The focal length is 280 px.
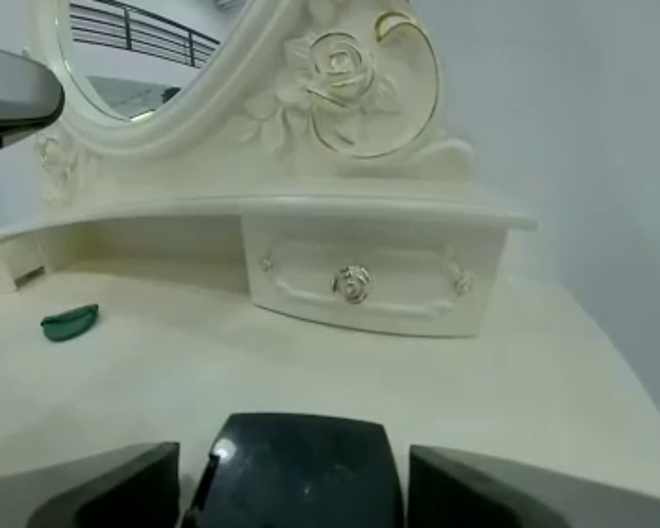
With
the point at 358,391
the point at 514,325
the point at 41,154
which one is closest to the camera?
the point at 358,391

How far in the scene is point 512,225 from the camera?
0.133 meters

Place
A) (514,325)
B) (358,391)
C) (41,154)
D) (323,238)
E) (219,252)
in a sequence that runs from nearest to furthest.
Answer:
(358,391)
(323,238)
(514,325)
(219,252)
(41,154)

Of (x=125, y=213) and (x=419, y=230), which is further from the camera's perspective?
(x=125, y=213)

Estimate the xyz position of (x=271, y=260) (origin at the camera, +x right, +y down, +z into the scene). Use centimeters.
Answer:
(-3.8, -0.3, 18.2)

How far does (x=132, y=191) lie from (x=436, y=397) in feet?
1.368

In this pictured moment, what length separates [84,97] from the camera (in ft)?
0.993

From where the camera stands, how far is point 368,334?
0.176 m

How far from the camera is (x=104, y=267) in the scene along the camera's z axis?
1.007 ft

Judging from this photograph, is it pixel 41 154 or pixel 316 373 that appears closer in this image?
pixel 316 373

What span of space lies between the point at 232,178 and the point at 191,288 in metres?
0.128

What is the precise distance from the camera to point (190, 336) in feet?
0.559

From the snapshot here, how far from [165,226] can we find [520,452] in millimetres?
376

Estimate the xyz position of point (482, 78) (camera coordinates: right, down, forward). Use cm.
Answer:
(13.7, -16.5, 22.0)

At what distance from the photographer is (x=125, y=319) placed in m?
0.189

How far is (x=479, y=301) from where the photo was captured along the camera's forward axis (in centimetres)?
16.2

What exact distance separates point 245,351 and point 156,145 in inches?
10.90

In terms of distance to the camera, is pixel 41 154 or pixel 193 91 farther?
pixel 41 154

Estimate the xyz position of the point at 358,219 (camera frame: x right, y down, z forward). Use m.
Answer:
(0.016, -0.024, 0.153)

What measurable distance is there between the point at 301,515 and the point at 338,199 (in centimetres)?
13.9

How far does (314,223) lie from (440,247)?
7.1cm

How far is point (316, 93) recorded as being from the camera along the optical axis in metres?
0.236

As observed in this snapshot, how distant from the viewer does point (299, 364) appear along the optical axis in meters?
0.148
